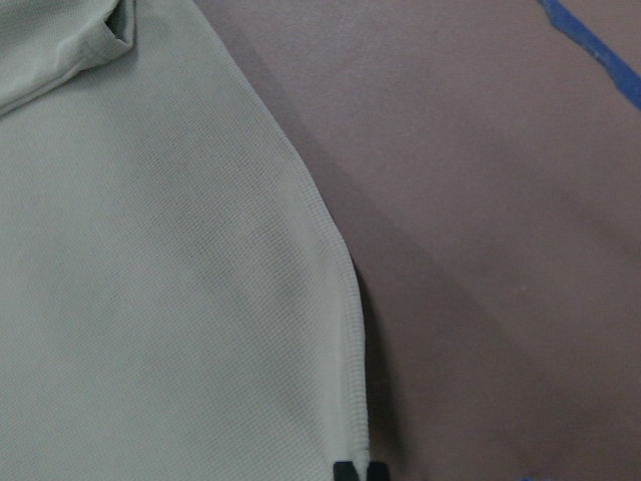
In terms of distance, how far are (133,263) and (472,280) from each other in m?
0.17

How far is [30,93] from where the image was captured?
0.29 meters

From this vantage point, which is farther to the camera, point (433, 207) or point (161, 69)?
point (161, 69)

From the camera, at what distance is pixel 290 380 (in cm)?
21.0

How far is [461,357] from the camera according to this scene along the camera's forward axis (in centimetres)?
19.5

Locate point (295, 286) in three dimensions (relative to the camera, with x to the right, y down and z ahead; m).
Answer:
(-0.012, 0.022, 0.217)

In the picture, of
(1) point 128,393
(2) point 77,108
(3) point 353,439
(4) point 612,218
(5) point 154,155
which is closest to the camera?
(3) point 353,439

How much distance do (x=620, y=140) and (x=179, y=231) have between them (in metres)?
0.21

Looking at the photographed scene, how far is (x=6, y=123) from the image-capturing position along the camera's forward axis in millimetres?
293

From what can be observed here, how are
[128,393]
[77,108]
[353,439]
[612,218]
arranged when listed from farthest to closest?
1. [77,108]
2. [128,393]
3. [612,218]
4. [353,439]

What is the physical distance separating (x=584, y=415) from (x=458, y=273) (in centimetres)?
7.2

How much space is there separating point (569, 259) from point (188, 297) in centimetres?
17.5

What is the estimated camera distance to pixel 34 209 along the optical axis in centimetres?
27.4

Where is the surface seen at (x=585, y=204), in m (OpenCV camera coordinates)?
(0.109, -0.014, 0.192)

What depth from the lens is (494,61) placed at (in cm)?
21.3

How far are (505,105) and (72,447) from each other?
0.889ft

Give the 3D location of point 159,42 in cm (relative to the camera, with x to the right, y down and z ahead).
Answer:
(-9.4, -11.3, 26.7)

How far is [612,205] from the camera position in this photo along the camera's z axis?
0.19m

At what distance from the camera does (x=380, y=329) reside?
20.6cm

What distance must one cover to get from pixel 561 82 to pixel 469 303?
10.5 cm

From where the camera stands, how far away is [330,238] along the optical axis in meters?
0.21

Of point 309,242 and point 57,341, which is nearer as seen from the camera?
point 309,242
